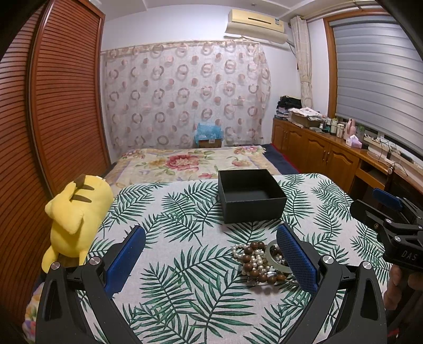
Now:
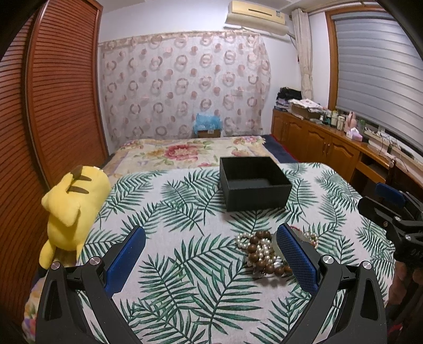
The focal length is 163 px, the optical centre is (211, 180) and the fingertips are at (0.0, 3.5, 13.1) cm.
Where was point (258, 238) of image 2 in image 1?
[253, 249]
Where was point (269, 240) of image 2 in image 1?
[263, 251]
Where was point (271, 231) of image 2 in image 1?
[265, 242]
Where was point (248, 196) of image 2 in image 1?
[244, 208]
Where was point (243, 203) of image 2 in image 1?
[240, 215]
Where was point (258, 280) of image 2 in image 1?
[252, 287]
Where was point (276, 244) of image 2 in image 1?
[270, 254]
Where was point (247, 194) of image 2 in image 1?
[243, 207]
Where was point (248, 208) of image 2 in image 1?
[245, 220]
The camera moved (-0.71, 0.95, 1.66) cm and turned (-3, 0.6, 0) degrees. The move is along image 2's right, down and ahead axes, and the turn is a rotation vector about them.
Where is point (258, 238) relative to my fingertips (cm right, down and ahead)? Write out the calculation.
Same point in image 1: (253, 249)
Lens distortion: small
Without the rotation = (253, 249) rotated by (3, -0.6, 0) degrees = (250, 239)
Shift in x = 250 − 258 = -8 px, too small to triangulate
Depth ≈ 22.2 cm
Right of the camera ≈ 7.0 cm
Down from the camera ≈ 8.6 cm
From the fingertips = (right, down, depth) − fingertips = (7.0, 8.6, 22.2) − (0.0, 3.5, 13.1) = (7.0, 5.1, 9.1) cm
Between the fingers? no
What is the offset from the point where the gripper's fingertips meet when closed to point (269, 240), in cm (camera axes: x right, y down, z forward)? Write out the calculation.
Same point in image 1: (263, 251)
Lens distortion: too large to triangulate
Depth ≈ 22.0 cm
Right of the camera ≈ 8.6 cm
Down from the camera ≈ 9.0 cm
From the fingertips = (right, down, depth) − fingertips = (8.6, 9.0, 22.0) − (0.0, 3.5, 13.1) = (8.6, 5.5, 8.9) cm
Between the fingers? no
